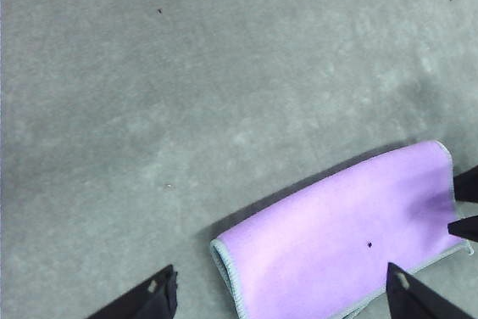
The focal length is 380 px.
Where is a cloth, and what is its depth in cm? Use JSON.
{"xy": [302, 265], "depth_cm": 30.3}
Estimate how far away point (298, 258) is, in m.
0.302
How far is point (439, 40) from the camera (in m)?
0.455
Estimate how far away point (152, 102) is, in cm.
28.4
